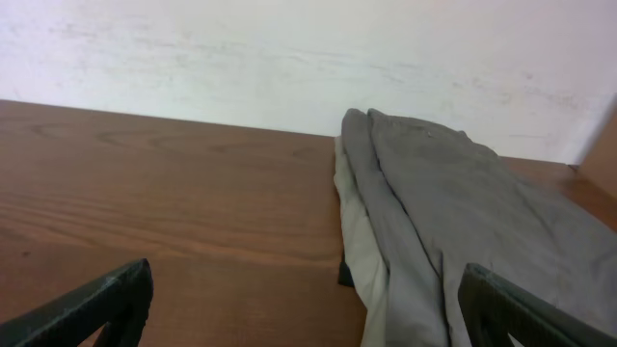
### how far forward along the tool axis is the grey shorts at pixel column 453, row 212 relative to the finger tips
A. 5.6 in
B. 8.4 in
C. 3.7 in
B. 8.4 in

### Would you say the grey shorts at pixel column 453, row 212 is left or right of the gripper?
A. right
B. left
A. right

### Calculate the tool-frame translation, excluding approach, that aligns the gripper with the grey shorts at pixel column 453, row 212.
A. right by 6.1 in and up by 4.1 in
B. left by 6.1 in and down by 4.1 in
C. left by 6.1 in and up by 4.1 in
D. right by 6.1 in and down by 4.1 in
D. right by 6.1 in and down by 4.1 in

